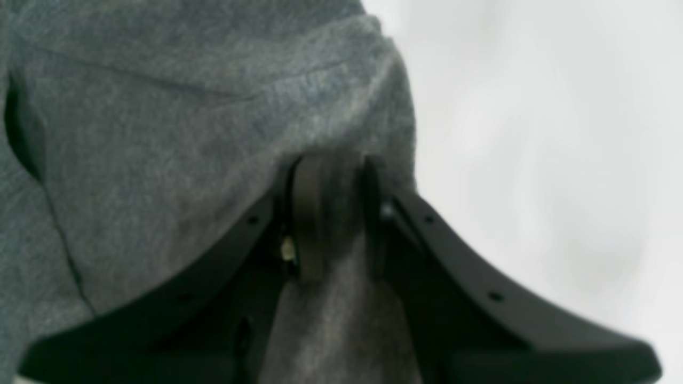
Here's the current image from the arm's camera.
the spot at (595, 175) distance from lens: 137 mm
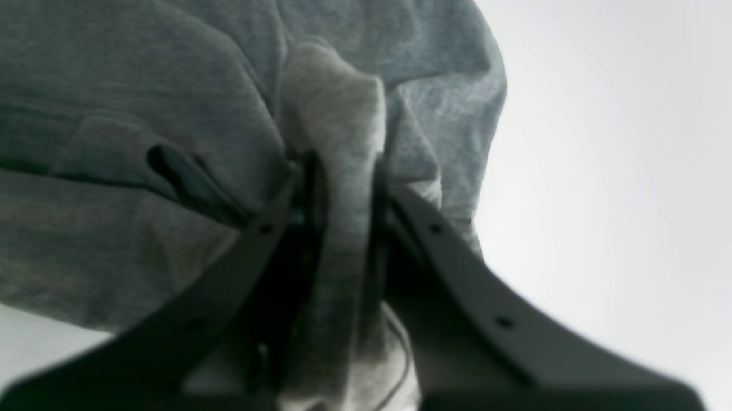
the spot at (518, 312) distance from lens: 63 mm
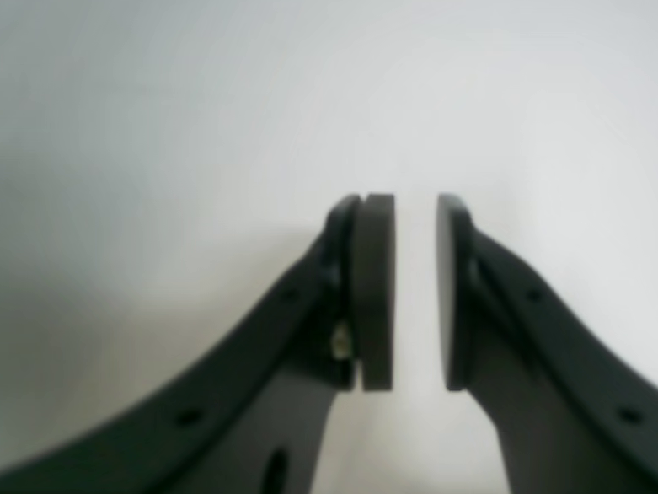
the spot at (392, 87) distance from lens: 186 mm
